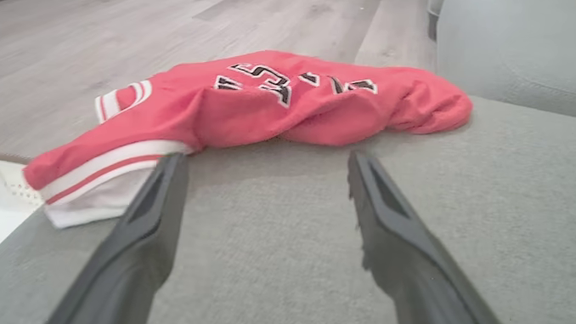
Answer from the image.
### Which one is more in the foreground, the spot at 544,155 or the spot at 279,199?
spot at 279,199

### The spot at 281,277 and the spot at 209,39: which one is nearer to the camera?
spot at 281,277

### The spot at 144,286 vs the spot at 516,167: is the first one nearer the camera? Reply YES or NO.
YES

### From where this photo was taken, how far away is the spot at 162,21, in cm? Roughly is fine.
165

